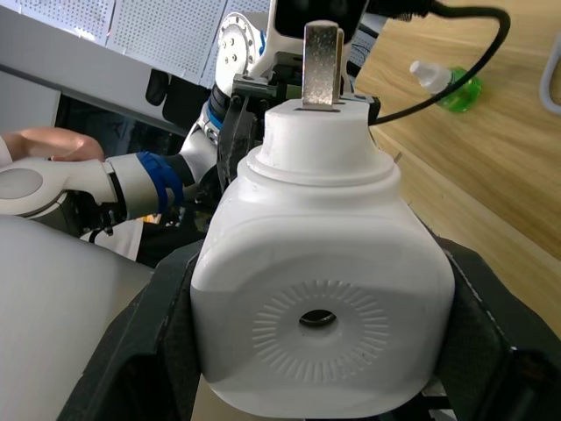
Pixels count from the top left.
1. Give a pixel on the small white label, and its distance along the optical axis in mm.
Not in the image
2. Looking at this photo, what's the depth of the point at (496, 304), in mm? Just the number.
62
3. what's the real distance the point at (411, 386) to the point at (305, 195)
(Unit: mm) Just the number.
52
